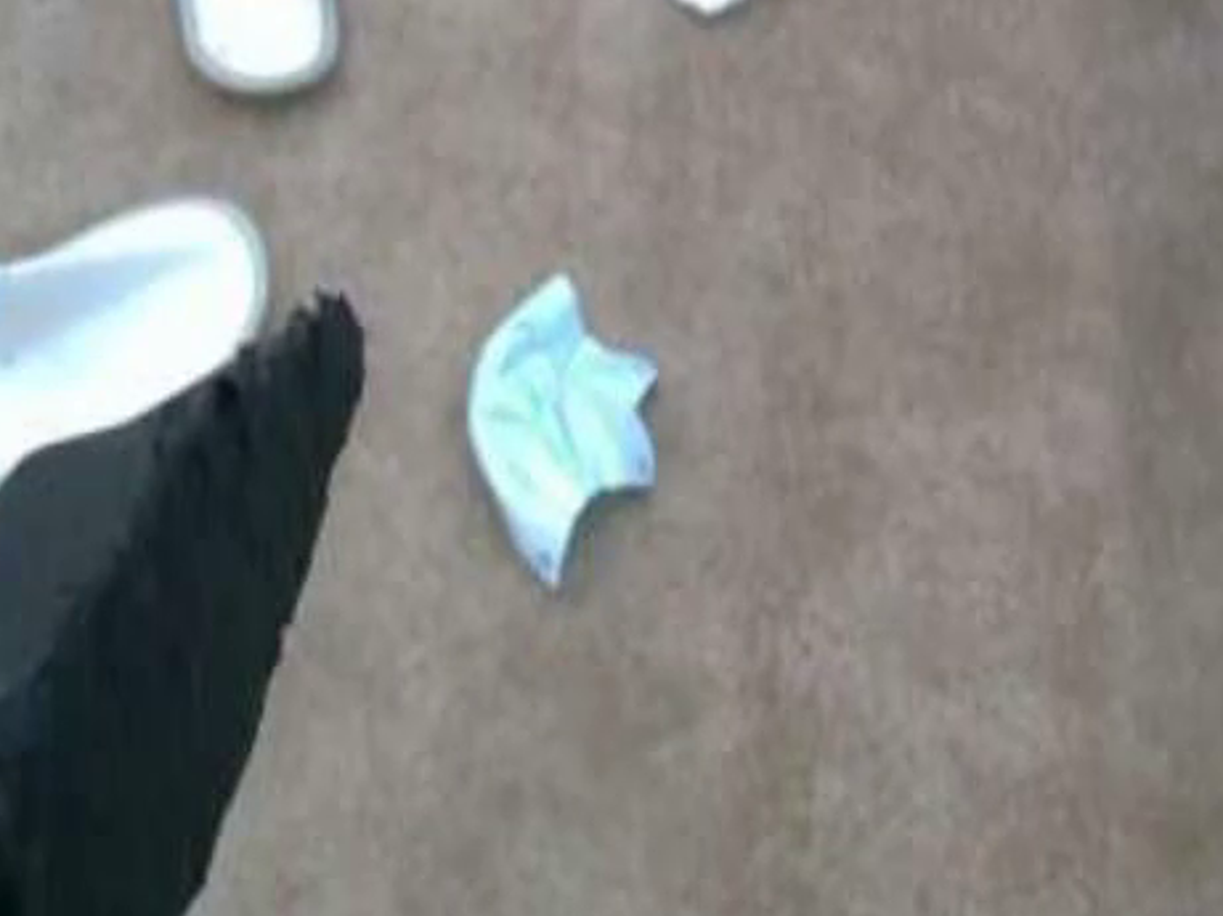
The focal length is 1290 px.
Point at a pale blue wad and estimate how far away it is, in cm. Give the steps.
Location: (561, 423)
Edges: (489, 492), (628, 353)
Size in pixels = sqrt((628 - 489)**2 + (492 - 353)**2) = 197 px
Physical size ~ 9.6 cm
Distance from the camera = focal length * physical size / size in pixels = 1290 * 9.6 / 197 = 62.9 cm
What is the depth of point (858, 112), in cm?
81.8
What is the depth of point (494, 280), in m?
0.699
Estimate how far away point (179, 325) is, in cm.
62.2
